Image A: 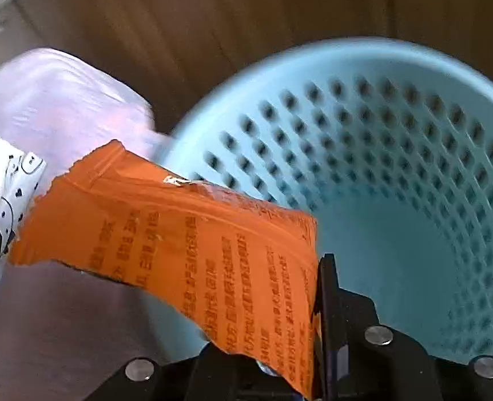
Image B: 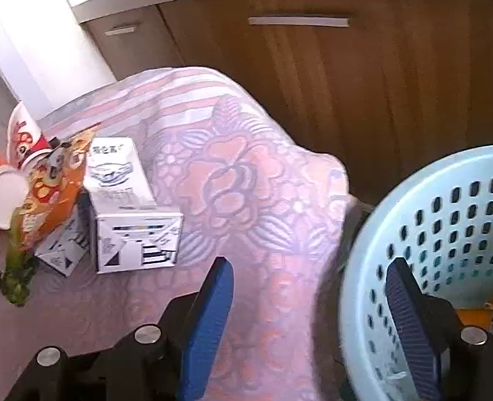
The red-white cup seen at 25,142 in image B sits 32.4 centimeters from the camera.
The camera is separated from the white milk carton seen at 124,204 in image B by 20.5 centimeters.
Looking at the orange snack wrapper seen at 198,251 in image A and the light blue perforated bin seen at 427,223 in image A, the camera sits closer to the orange snack wrapper.
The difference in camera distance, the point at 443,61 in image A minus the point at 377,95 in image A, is -5.8 centimeters.
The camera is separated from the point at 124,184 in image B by 26.0 centimeters.
